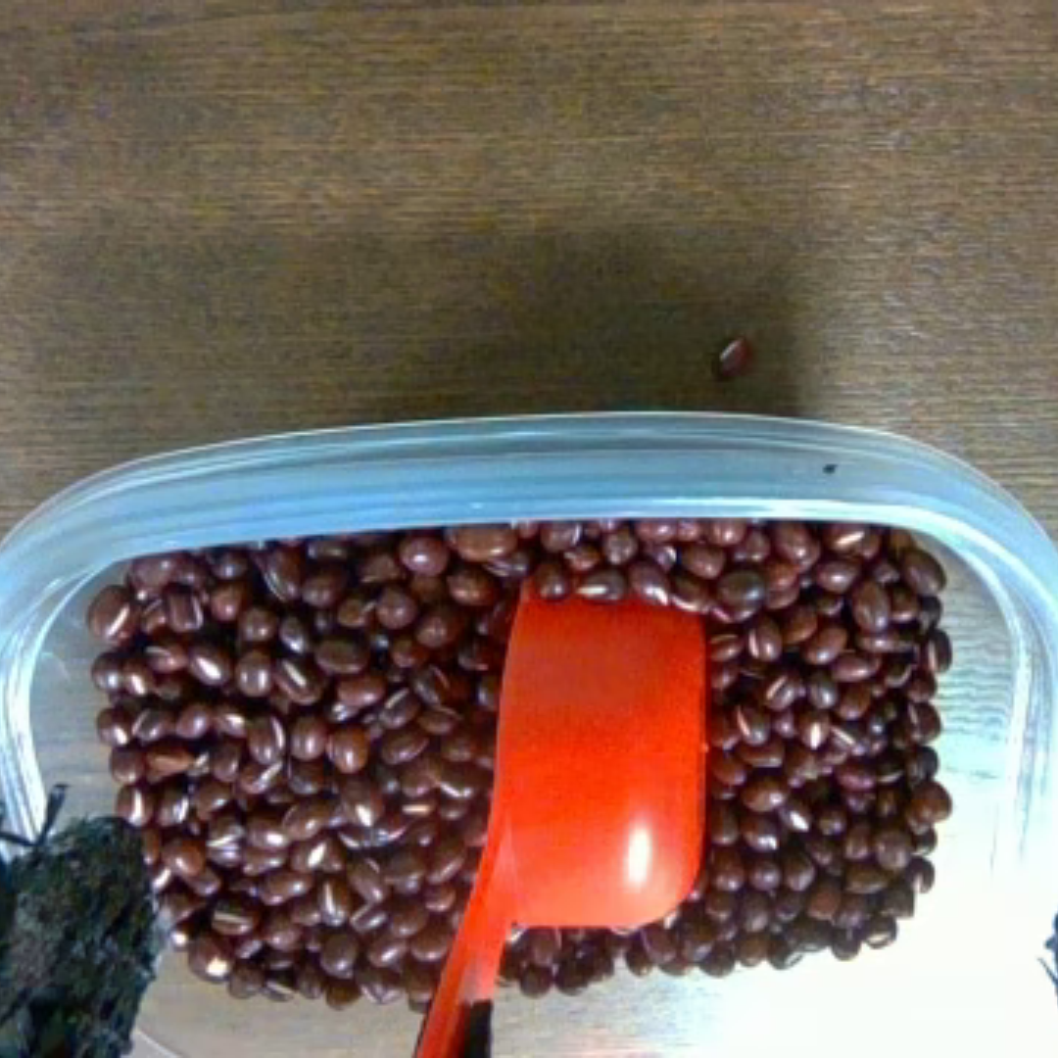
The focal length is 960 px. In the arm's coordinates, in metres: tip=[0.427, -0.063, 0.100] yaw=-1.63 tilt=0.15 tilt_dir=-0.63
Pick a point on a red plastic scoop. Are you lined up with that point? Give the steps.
Red plastic scoop: pixel (601, 768)
Going straight down, the gripper lands at: (595, 671)
Gap right in the picture ≈ 0.000 m
Gap up in the picture ≈ -0.012 m
Picture right, in the arm's axes = (cos(yaw), sin(yaw)) = (cos(-1.63), sin(-1.63)) = (-0.059, -0.998)
Picture up, in the arm's axes = (-sin(yaw), cos(yaw)) = (0.998, -0.059)
Move = gap right · picture right + gap up · picture up = 0.000 · (-0.059, -0.998) + (-0.012) · (0.998, -0.059) = (-0.012, 0.001) m
Target = tip + move = (0.427, -0.063) + (-0.012, 0.001) = (0.415, -0.062) m
Length of the move = √((-0.012)² + 0.001²) = 0.012 m
Lined up (within 0.02 m)? 0.012 < 0.02, so yes
